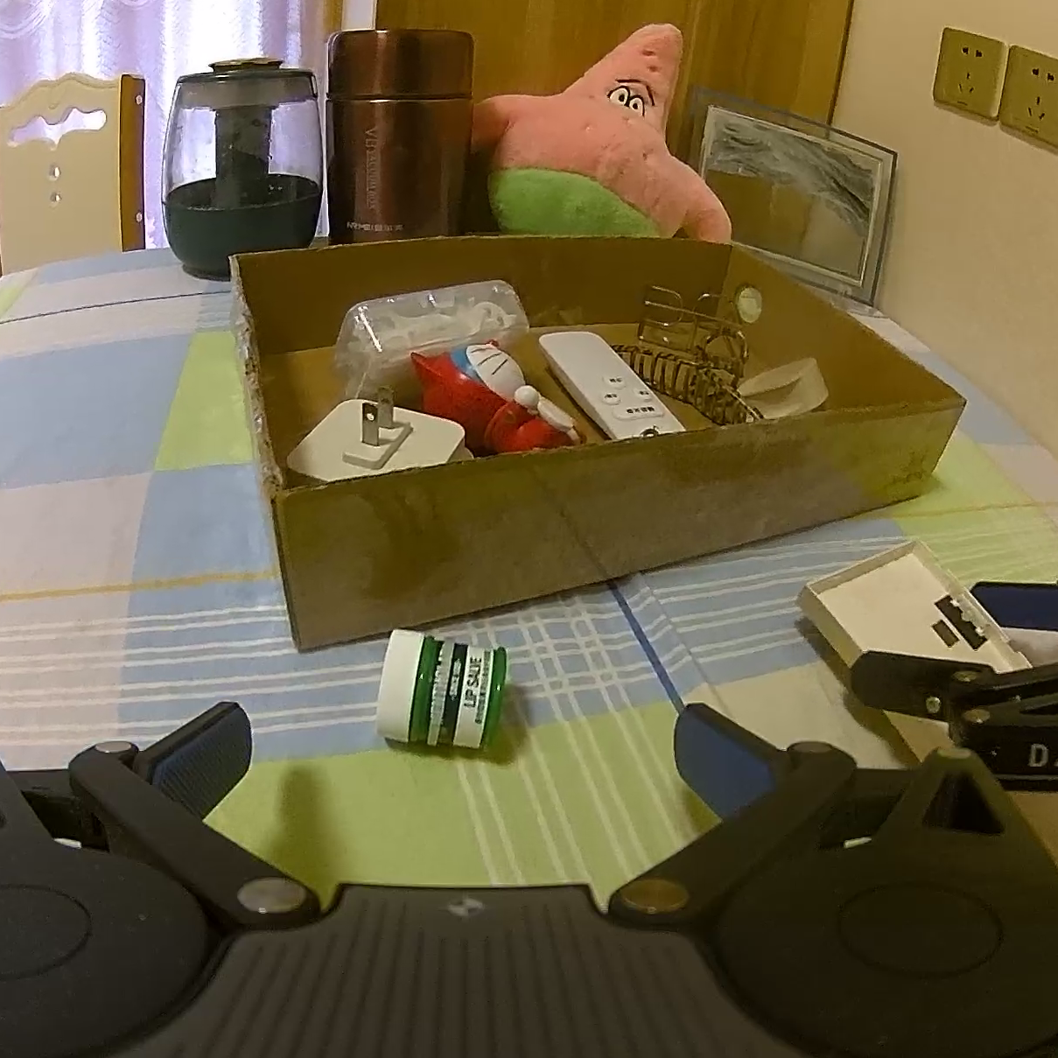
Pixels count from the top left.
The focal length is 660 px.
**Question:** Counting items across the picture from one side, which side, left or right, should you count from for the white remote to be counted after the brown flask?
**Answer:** Left.

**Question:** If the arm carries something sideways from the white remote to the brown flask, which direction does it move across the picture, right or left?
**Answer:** Left.

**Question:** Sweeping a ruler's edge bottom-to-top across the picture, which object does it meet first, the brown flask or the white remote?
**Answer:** The white remote.

